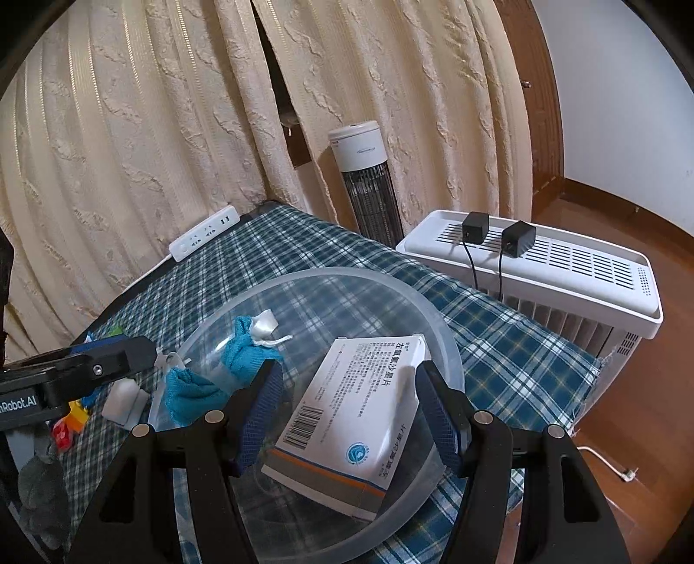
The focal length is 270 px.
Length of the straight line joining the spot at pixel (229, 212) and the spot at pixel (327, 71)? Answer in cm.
43.1
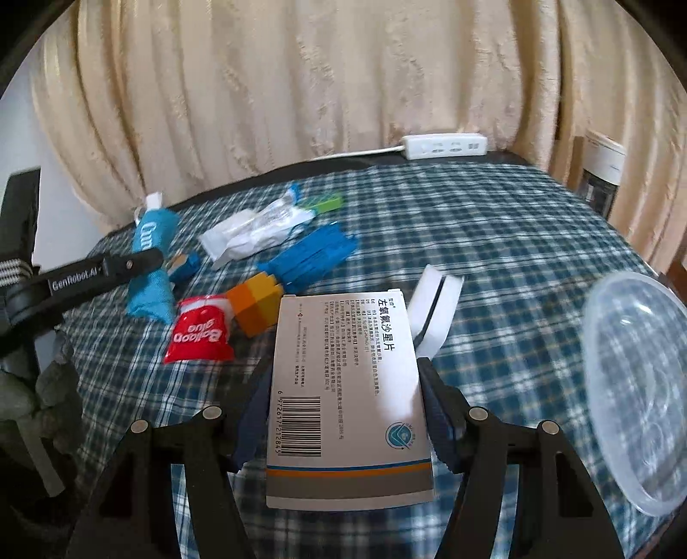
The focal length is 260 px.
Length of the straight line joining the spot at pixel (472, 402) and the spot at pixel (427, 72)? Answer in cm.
53.5
